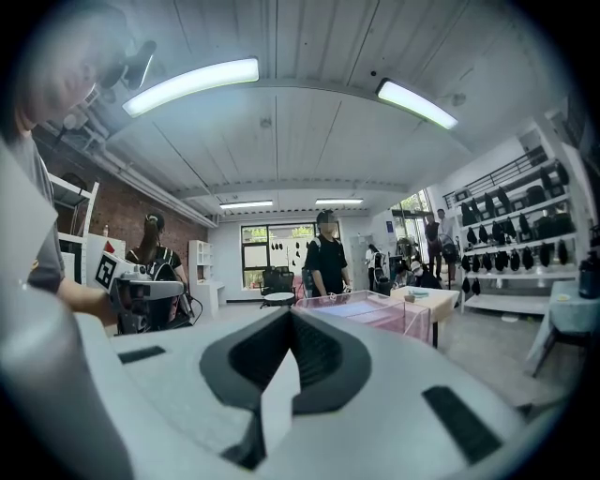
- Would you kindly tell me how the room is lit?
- Bright ceiling lights and window daylight
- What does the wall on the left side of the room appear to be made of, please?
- It appears to be made of brick.
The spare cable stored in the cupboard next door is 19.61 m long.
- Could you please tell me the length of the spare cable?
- 19.61 m
- What's the distance from my viewpoint to the spot at pixel (253, 272), in m?
- 4.36 metres
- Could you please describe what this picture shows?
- A wide fisheye view shows a bright workshop-like room with several people, tables, and shelves holding rows of dark items, with part of a pale gripper device in the foreground.
